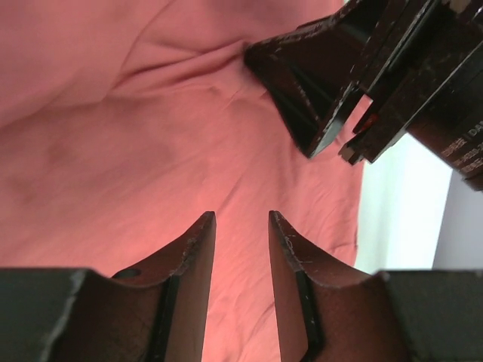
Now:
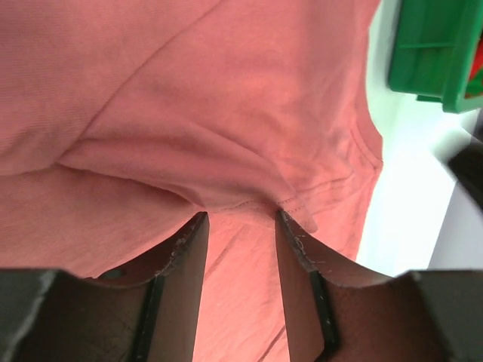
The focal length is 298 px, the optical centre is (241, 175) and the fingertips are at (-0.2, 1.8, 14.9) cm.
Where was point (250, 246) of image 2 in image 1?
[254, 191]
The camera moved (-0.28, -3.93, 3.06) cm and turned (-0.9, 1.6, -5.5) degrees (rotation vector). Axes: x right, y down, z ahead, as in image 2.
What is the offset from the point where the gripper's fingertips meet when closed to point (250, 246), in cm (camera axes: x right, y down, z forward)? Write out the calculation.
Same point in image 1: (254, 191)
Lens distortion: small
Without the rotation = (254, 191) rotated by (0.9, -1.6, 5.5) degrees = (244, 187)
Shift in y = 187 - 246 = -59 px
Pixels from centre = 187 - 175 = 12 px
Depth = (focal length * move down - pixels from centre * move ahead) / shift = (298 * (-3.93) - 12 * 3.06) / (-59) = (-1171.14 - 36.72) / (-59) = -1207.86 / (-59) = 20.5 cm
Right of the camera = (x - centre x) * depth / focal length = (250 - 241) * 20.5 / 298 = 0.6 cm
Down from the camera = (y - centre y) * depth / focal length = (246 - 175) * 20.5 / 298 = 4.9 cm
Offset = (right, down, depth) - fingertips = (0.6, 4.9, 20.5) - (-0.2, 1.8, 14.9) = (0.8, 3.1, 5.6) cm
Would closing now pinch that exact spot? no
